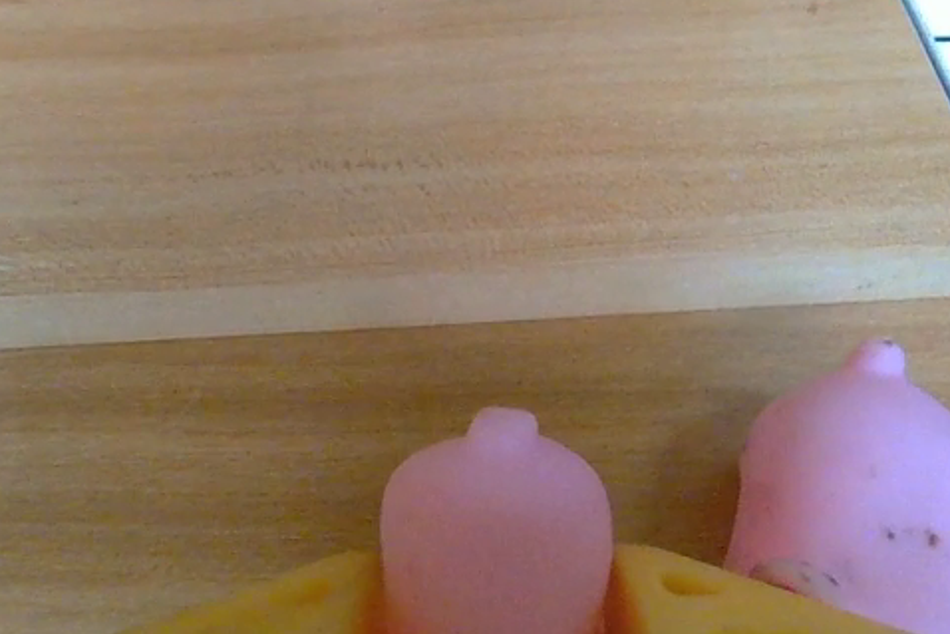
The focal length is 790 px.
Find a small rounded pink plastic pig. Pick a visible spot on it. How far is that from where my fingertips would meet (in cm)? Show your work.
Where the fingertips would meet: pixel (491, 590), depth ≈ 9.3 cm
Small rounded pink plastic pig: pixel (495, 515), depth ≈ 8.2 cm
Forward = object depth - fingertip depth = 8.2 - 9.3 = -1.1 cm
Right of the fingertips ≈ 0.0 cm
Down from the fingertips ≈ -1.2 cm
Straight-line distance = sqrt(forward^2 + right^2 + down^2) = sqrt((-1.1)^2 + 0.0^2 + (-1.2)^2) = 1.6 cm
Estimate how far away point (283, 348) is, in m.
0.126
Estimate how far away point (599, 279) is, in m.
0.132
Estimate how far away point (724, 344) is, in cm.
12.6
